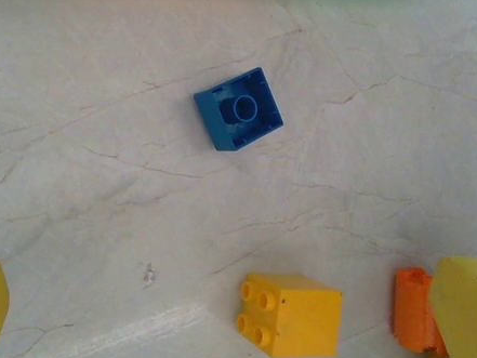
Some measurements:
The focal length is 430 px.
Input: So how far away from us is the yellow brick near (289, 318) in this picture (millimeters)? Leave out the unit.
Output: 198
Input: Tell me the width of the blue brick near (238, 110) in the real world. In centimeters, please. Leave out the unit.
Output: 3.6
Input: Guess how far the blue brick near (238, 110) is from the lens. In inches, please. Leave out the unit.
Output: 8.4
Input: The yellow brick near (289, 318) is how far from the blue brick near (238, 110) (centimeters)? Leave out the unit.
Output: 10.2
